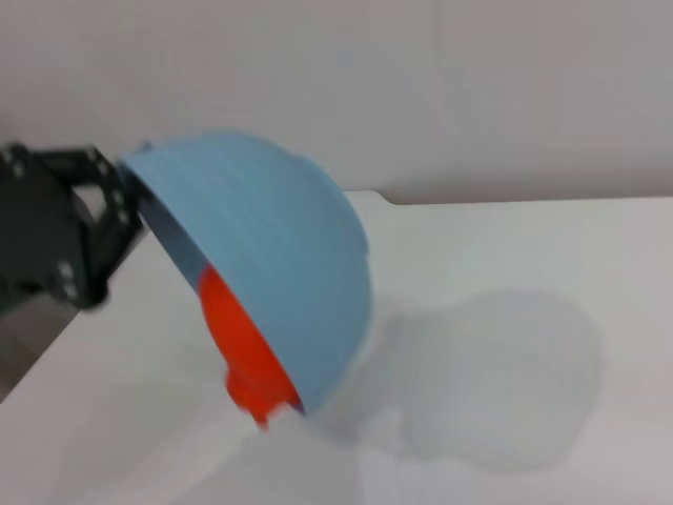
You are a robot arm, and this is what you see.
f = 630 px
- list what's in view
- blue bowl, red-orange object, black gripper, white table, pale wall
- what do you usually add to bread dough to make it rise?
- yeast
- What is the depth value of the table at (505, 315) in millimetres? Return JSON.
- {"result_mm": 439}
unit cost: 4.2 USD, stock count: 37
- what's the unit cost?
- 4.2 USD
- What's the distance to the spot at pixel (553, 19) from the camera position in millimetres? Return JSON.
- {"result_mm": 419}
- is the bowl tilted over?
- Yes, it's tipped well onto its side.
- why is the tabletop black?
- It isn't black, the tabletop is white.
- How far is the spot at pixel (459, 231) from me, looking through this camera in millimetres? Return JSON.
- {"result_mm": 531}
